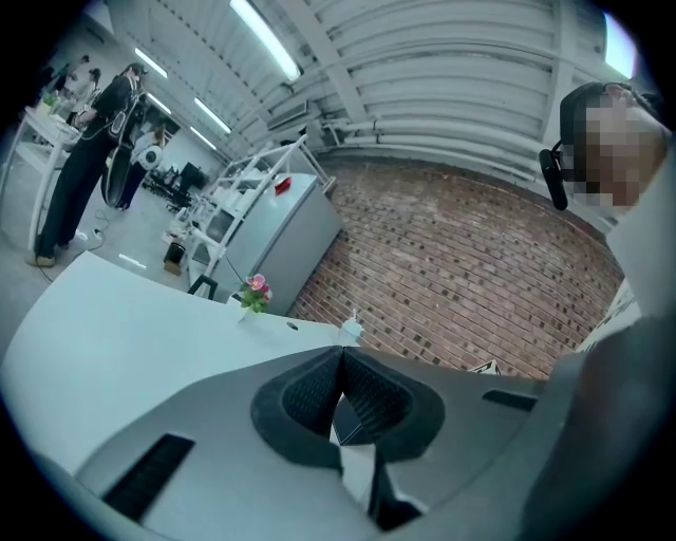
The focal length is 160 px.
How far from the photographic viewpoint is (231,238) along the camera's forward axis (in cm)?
120.9

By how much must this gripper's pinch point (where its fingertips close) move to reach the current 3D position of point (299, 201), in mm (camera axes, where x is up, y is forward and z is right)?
(487, 870, -273)

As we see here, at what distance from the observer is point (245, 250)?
102.3 cm

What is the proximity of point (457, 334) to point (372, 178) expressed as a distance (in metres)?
1.65

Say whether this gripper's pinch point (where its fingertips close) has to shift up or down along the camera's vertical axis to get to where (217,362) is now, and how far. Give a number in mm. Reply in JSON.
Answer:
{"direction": "down", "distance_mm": 141}

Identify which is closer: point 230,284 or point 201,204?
point 230,284

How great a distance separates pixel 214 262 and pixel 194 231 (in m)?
0.66

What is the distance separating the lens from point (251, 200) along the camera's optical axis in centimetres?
120.0

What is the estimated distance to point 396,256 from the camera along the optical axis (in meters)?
1.19

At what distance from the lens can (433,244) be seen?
1.09m

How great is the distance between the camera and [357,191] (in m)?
1.61

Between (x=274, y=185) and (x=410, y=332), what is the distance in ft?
4.95

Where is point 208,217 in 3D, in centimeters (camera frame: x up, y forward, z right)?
(68.7, 175.5, -178.3)

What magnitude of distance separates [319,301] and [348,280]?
0.30 metres

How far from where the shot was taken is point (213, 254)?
46.11 inches

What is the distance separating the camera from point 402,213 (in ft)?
4.24

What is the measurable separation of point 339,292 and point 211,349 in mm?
1050

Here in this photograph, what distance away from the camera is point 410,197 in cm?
131.8

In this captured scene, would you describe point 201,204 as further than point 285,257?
Yes

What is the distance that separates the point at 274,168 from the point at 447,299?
1.70 metres

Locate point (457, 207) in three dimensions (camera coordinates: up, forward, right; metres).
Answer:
(0.494, 1.093, 0.966)

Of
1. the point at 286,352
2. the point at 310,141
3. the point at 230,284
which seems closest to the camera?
the point at 286,352

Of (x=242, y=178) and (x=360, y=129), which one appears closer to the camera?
(x=360, y=129)

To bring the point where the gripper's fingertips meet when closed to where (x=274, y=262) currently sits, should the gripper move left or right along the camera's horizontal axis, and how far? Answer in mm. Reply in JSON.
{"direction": "left", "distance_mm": 456}

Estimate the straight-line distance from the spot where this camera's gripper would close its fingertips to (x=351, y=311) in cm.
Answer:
111.3

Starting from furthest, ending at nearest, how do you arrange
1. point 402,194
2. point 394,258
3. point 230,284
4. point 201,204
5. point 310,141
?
point 201,204
point 310,141
point 402,194
point 394,258
point 230,284

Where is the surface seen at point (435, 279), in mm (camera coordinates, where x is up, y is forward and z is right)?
(-82, 1004, 658)
